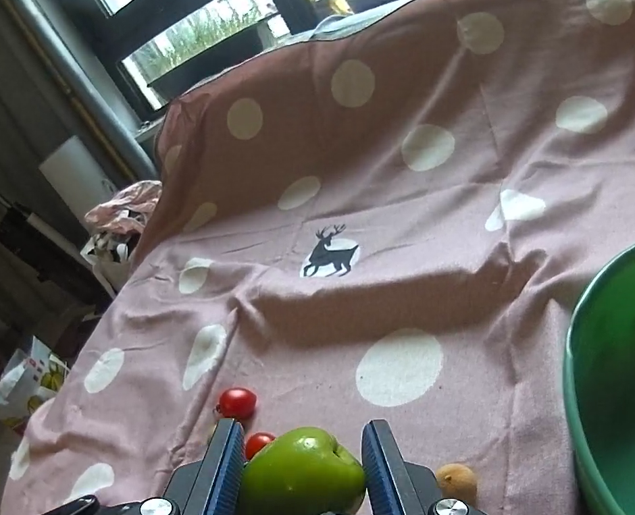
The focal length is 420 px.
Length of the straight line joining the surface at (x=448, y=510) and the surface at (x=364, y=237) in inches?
about 15.2 in
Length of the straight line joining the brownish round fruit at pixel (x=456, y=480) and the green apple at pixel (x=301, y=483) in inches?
about 5.5 in
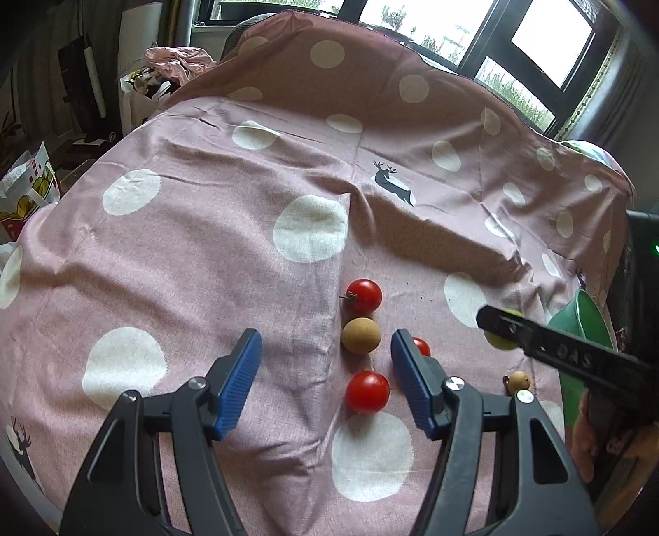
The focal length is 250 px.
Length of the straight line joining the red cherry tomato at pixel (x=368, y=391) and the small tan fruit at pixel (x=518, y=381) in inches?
about 6.7 in
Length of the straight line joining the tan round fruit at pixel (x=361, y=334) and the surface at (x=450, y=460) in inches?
about 5.0 in
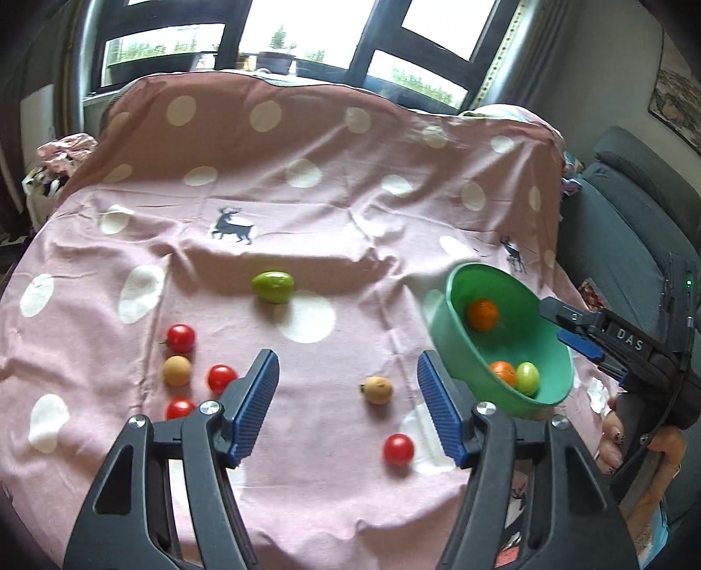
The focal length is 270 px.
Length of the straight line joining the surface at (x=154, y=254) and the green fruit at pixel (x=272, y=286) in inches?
about 6.2 in
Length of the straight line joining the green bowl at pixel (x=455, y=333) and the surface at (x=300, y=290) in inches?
about 7.1 in
